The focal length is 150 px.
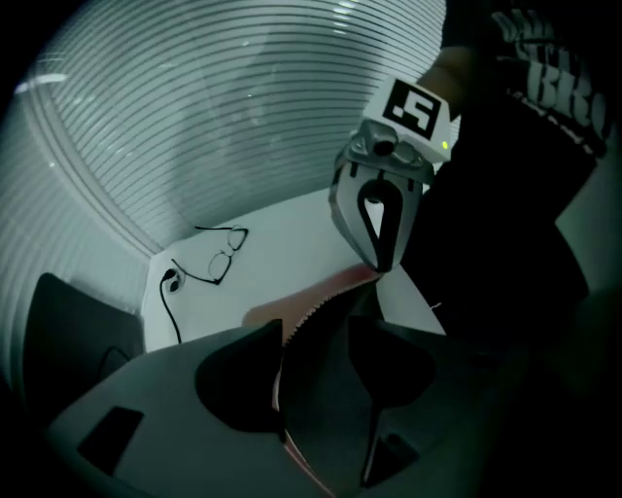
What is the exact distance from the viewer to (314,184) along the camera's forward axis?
0.461m

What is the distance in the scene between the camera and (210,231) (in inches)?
13.70

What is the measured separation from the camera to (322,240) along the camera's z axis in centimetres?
32.9

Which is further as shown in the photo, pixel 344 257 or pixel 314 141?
pixel 314 141

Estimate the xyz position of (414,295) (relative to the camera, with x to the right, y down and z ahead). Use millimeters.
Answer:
(203, 97, 256)

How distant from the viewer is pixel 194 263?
0.970ft

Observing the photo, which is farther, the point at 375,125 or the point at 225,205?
the point at 225,205

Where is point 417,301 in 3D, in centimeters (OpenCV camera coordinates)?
(20.7, 10.7, 24.9)

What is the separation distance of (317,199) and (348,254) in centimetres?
19.3

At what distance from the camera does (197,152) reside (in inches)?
9.57

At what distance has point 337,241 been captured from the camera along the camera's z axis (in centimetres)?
32.8

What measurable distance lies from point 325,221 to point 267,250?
0.156m

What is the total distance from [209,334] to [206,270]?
0.138 meters

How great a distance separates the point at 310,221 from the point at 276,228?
0.086 metres

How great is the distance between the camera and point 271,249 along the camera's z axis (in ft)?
1.034

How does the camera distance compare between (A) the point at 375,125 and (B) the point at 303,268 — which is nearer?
(A) the point at 375,125

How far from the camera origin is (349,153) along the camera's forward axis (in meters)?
0.123

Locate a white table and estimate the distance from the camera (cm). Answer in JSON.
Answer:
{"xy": [282, 242], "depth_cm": 32.5}

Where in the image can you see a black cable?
(174, 322)
